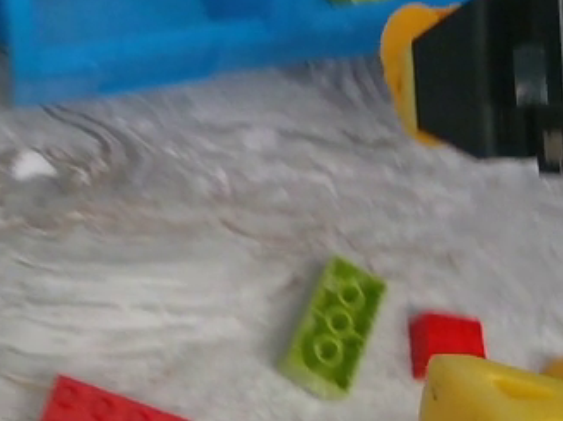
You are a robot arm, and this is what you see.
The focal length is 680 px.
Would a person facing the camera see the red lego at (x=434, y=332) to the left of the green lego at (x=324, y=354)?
yes
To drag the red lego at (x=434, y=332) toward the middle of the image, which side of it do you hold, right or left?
left
